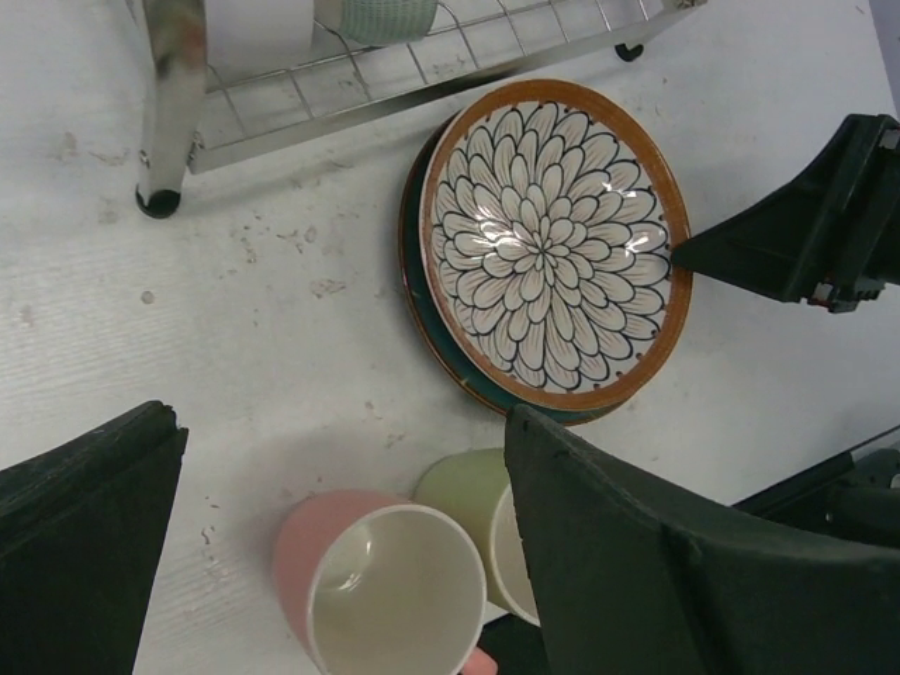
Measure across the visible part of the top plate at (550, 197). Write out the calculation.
Physical size: about 20.3 cm
Edges: (546, 81), (563, 410)
Apparent size = sqrt((563 - 546)^2 + (410 - 81)^2) = 329 px
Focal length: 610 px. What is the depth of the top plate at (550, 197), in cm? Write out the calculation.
Depth = focal length * physical size / apparent size = 610 * 20.3 / 329 = 37.6 cm
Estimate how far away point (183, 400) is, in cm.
32.4
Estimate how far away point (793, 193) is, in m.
0.333
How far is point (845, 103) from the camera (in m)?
0.572
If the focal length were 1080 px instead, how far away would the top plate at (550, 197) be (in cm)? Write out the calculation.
Depth = focal length * physical size / apparent size = 1080 * 20.3 / 329 = 66.6 cm
